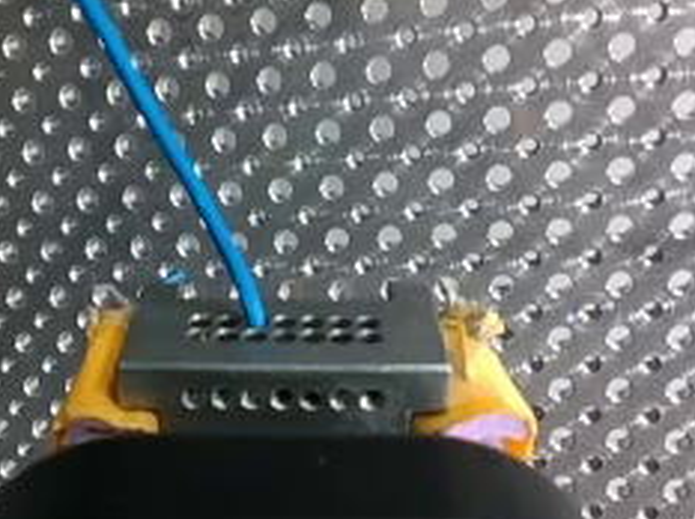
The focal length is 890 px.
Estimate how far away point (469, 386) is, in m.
0.12
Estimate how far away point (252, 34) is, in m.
0.32
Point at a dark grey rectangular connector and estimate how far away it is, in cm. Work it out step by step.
Location: (341, 371)
Edges: (120, 363), (445, 359)
Apparent size = sqrt((445 - 120)**2 + (363 - 359)**2) = 325 px
Actual size ~ 4.2 cm
Distance = focal length * actual size / apparent size = 890 * 4.2 / 325 = 11.5 cm
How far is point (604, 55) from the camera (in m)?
0.29
